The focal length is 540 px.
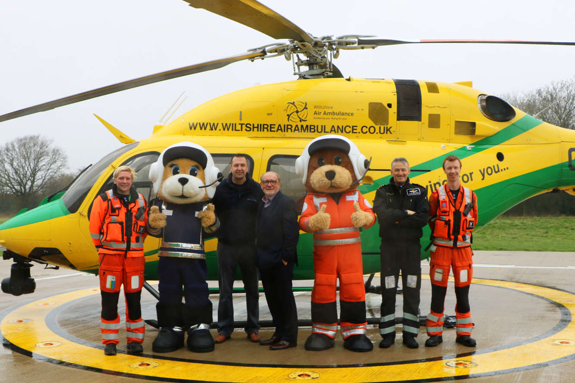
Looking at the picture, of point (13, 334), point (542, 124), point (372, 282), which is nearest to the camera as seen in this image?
point (13, 334)

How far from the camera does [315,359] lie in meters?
4.92

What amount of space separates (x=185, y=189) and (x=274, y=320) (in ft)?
5.28

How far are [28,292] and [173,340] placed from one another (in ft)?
7.90

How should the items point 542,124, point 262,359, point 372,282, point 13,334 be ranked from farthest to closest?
1. point 372,282
2. point 542,124
3. point 13,334
4. point 262,359

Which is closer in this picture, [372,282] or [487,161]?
[487,161]

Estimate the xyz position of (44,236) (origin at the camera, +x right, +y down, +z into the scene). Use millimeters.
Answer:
(-2776, 515, 6117)

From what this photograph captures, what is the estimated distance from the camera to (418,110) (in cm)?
667

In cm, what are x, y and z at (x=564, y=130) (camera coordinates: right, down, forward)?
(362, -80, 706)

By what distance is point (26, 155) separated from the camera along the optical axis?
45.4 m

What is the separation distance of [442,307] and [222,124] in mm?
3286

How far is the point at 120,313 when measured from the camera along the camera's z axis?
7.33 m

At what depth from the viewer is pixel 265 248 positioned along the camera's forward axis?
17.2 feet

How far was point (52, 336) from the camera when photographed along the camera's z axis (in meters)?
5.85

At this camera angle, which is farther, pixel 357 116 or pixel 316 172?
pixel 357 116

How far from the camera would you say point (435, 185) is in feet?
21.1

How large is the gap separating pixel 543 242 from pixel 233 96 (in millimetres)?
16209

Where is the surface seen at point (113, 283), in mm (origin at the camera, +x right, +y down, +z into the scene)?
(-1657, 878, 5091)

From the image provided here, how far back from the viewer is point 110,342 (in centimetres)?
508

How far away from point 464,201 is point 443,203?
0.20 meters

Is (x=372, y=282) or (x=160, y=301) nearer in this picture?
(x=160, y=301)

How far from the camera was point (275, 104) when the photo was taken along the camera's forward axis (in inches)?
257

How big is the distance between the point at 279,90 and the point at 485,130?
104 inches
